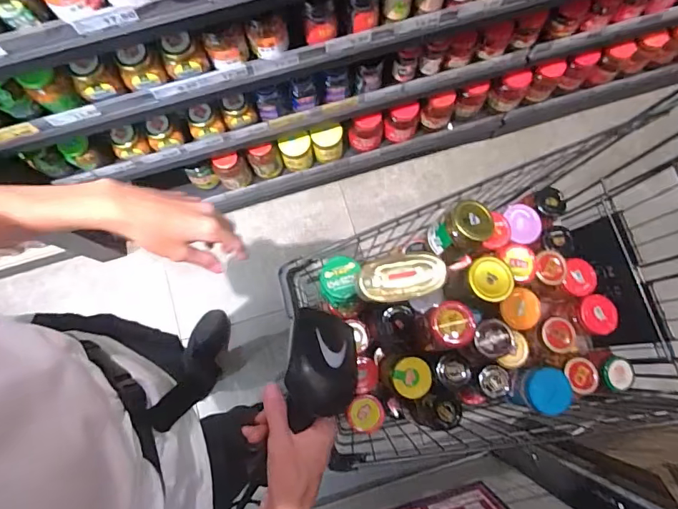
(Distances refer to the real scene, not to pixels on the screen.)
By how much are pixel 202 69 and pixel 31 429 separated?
28.59 inches

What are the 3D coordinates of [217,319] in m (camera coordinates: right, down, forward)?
(-0.367, 0.197, 1.359)

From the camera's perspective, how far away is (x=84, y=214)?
0.398m

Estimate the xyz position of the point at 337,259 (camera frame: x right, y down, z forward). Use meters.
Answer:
(-0.003, 0.008, 0.760)

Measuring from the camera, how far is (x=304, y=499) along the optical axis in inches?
14.90

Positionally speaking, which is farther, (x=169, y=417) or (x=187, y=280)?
(x=187, y=280)

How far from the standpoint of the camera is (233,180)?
49.64 inches

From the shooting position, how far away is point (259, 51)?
0.848 m

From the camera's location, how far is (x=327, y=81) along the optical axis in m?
1.022

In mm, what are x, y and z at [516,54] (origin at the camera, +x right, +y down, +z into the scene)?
(429, -482, 1088)

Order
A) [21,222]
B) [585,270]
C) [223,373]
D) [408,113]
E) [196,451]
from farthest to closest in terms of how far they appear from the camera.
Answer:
[223,373]
[408,113]
[585,270]
[196,451]
[21,222]

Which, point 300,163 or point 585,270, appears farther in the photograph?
point 300,163

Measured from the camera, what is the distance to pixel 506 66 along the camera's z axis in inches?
43.81

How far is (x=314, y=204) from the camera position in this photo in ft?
4.840

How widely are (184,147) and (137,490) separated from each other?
87.2cm

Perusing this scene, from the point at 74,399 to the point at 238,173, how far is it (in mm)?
979

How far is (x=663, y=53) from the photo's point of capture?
127.2cm

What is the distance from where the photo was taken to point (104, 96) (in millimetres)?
842

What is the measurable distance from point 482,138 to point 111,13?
3.718 ft

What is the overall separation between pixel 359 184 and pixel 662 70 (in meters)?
0.942

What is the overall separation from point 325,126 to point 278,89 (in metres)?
0.200

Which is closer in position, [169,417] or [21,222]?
[21,222]

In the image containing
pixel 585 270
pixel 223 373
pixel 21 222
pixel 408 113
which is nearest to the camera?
pixel 21 222
